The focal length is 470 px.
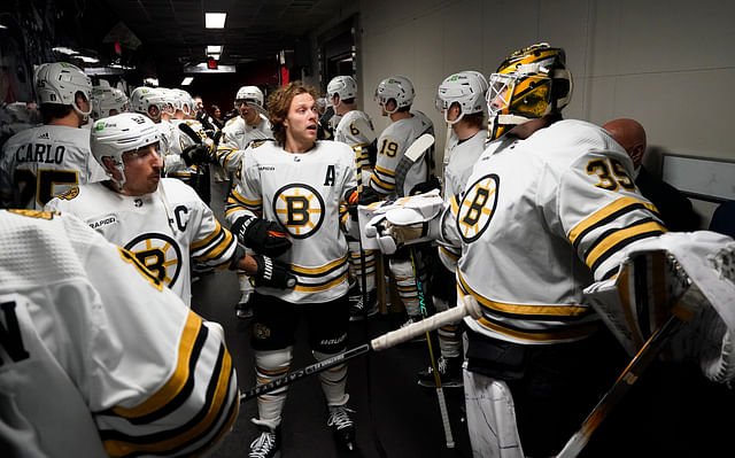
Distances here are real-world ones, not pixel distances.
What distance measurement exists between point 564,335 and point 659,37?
6.28 ft

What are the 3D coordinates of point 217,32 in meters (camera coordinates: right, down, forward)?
(-3.58, -4.69, 11.15)

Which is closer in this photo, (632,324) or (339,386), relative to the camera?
(632,324)

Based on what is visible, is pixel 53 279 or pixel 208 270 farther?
pixel 208 270

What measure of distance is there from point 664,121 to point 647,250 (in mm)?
1882

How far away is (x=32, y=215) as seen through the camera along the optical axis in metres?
0.71

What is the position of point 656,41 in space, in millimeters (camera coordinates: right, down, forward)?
(1532, -993, 2475)

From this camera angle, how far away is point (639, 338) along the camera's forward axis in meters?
1.14

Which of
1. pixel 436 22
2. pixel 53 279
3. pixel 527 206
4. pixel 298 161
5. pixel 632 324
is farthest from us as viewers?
pixel 436 22

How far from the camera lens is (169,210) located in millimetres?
1801

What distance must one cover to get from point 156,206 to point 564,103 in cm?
155

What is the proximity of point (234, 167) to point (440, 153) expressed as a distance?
222cm

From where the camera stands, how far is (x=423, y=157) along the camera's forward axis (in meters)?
3.59

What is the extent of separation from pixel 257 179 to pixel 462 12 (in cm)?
322

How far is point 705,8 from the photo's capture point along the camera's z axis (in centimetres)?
218

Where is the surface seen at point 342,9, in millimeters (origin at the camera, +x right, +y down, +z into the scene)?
(-461, -4096, 8711)

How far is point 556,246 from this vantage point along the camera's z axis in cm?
138

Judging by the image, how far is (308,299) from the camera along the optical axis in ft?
7.76

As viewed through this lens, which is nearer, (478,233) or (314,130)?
(478,233)

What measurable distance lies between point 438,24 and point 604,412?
473 cm

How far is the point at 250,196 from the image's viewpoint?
248 centimetres

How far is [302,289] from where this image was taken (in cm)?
235

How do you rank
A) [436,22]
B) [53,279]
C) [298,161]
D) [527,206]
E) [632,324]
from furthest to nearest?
[436,22] > [298,161] > [527,206] > [632,324] > [53,279]
